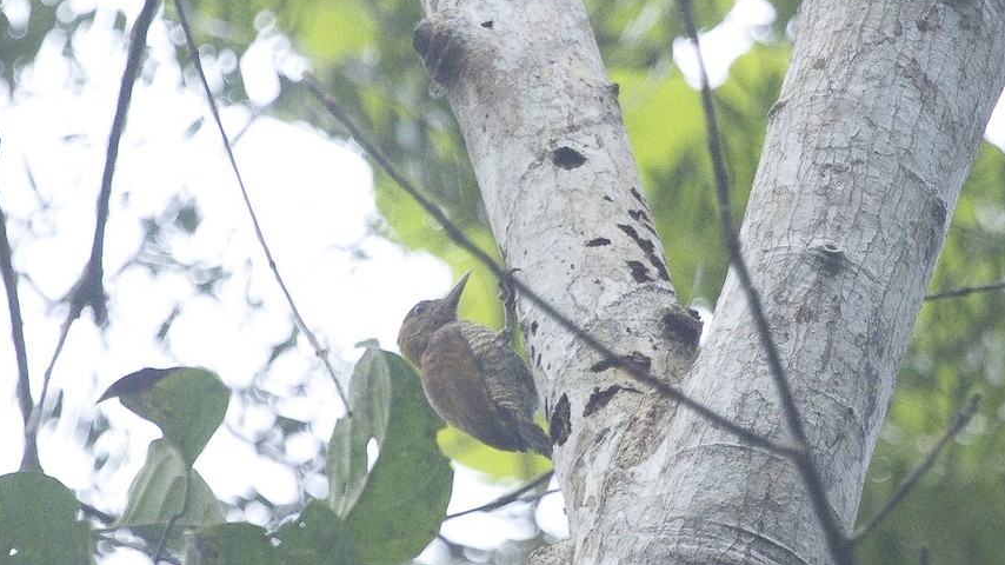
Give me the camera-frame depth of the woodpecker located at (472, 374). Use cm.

253.0 cm

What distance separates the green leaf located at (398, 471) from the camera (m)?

1.792 m

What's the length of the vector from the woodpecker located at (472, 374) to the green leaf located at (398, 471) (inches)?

29.3 in

